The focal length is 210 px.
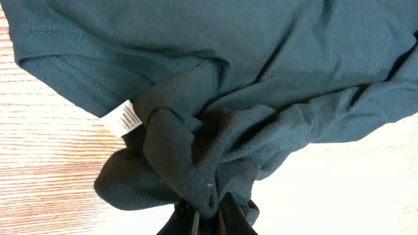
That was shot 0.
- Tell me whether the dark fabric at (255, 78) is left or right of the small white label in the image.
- right
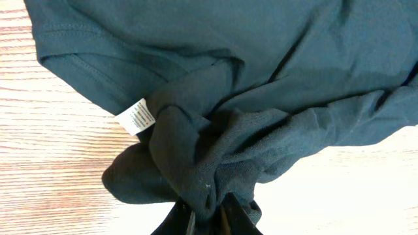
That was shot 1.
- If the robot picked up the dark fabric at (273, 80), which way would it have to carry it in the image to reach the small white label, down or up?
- down
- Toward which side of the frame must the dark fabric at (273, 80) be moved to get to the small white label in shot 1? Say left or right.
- left
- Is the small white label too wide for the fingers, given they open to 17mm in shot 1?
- yes
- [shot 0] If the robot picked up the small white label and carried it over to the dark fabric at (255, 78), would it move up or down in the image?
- up
